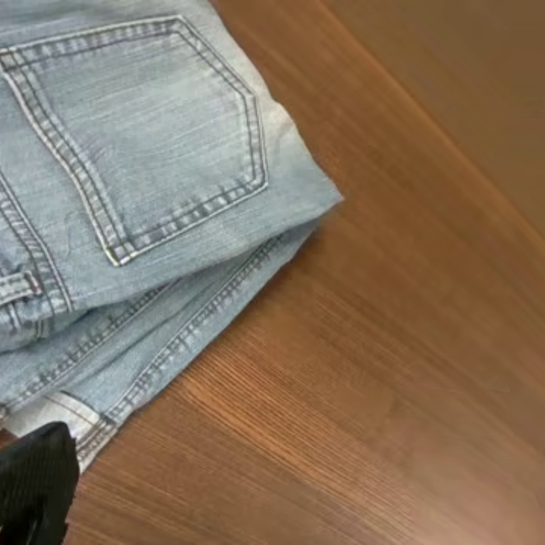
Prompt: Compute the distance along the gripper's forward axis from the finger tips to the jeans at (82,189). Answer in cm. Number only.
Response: 18.4

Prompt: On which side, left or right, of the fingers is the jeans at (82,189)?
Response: left

